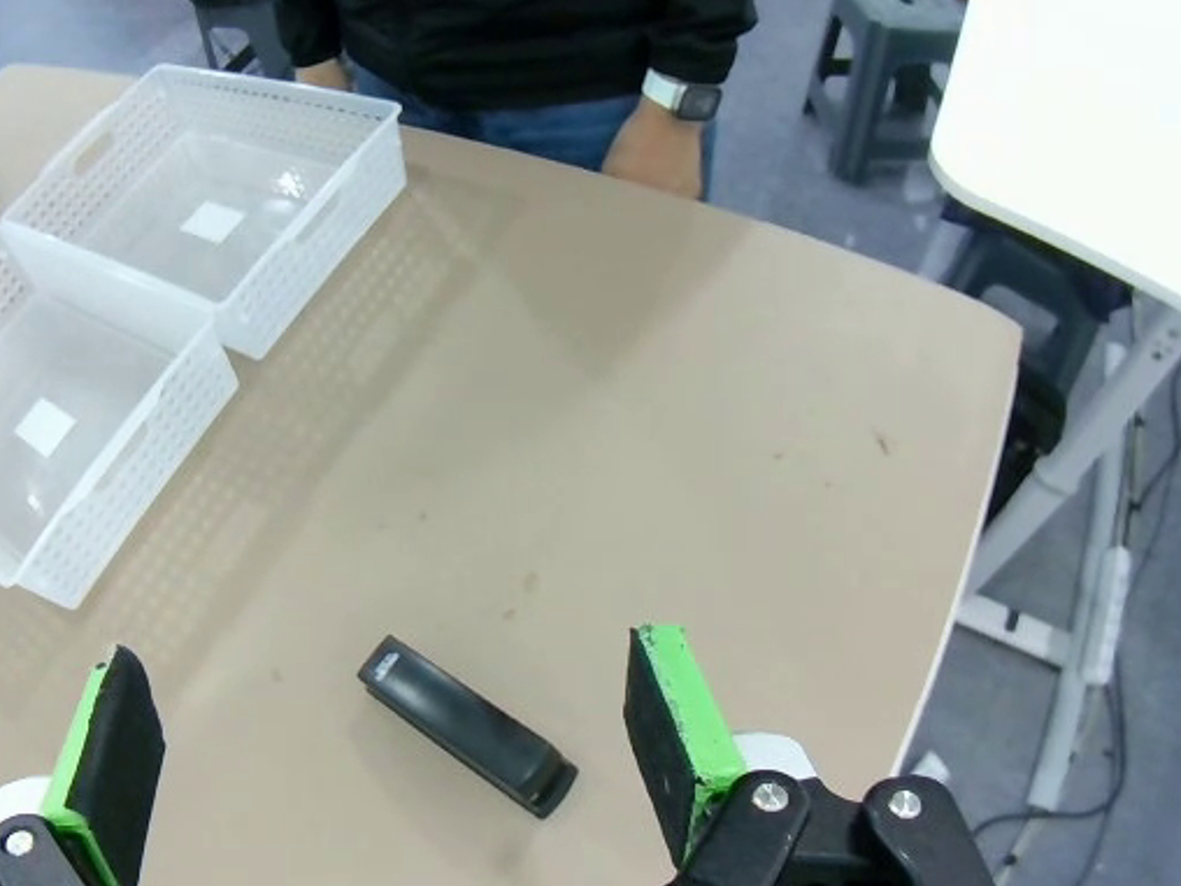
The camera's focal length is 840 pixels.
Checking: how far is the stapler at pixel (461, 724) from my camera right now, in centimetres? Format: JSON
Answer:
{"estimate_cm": 39.0}
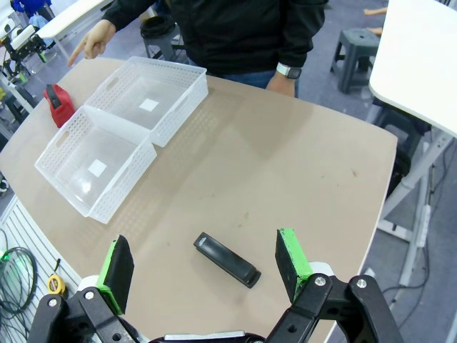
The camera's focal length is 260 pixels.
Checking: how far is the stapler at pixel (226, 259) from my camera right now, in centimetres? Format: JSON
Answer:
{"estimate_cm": 38.9}
